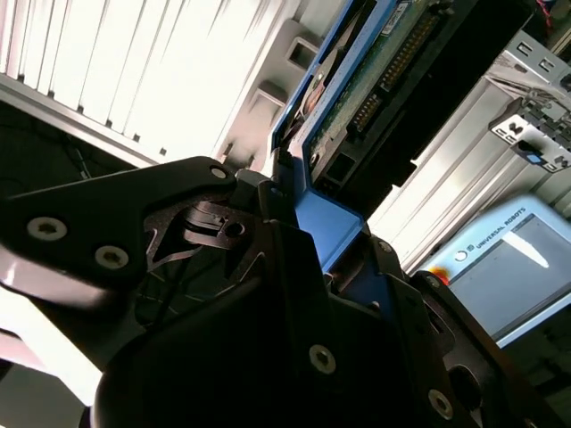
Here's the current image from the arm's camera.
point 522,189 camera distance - 49.4 cm.
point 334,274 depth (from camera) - 13.3 cm.
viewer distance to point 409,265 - 56.7 cm.
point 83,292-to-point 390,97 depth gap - 5.6 cm.
